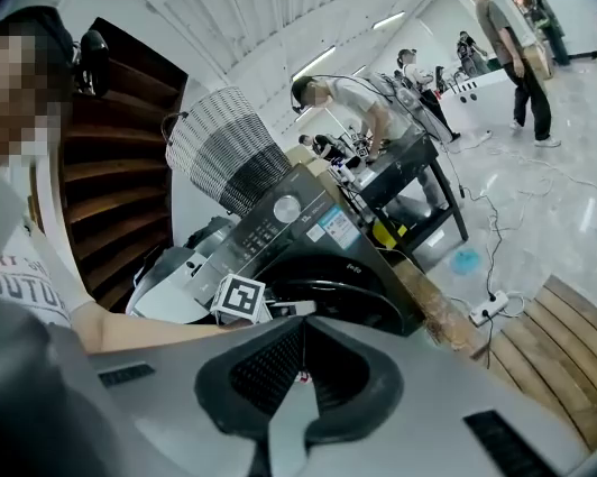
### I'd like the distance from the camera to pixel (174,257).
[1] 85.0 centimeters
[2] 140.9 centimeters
[1] 85.0 centimeters

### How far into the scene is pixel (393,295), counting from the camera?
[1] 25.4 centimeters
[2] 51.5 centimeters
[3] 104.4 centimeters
[2] 51.5 centimeters

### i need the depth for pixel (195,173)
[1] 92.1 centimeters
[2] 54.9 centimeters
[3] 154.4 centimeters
[2] 54.9 centimeters

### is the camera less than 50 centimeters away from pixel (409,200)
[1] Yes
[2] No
[2] No

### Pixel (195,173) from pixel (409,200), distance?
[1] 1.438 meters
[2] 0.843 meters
[1] 1.438 meters

